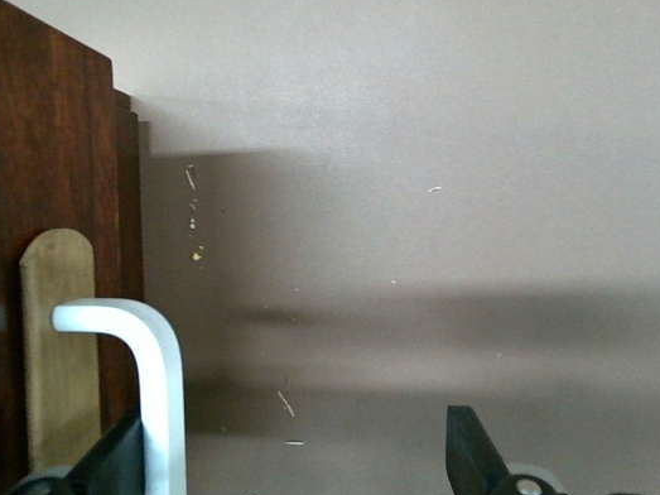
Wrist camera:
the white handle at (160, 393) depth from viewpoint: 5.5 inches.
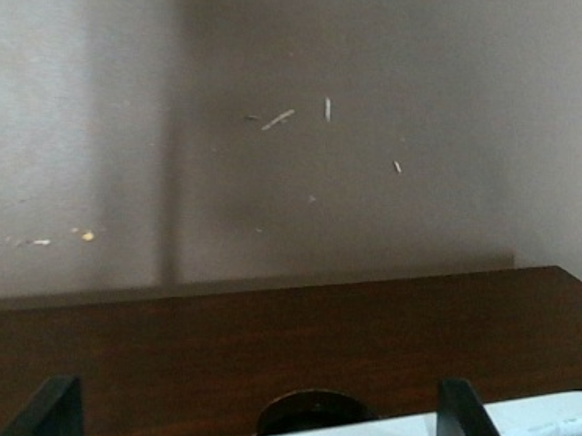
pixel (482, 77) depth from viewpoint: 11.6 inches.
